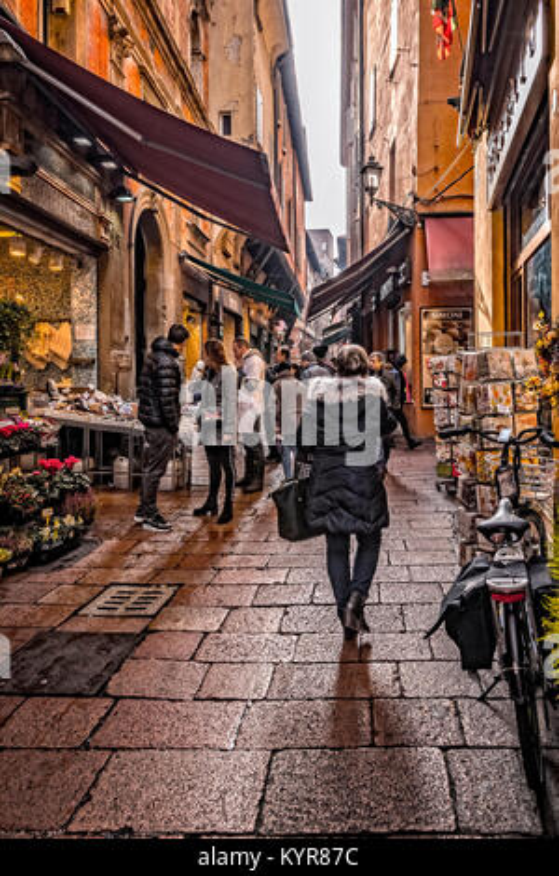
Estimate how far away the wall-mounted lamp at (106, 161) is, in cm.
972.7
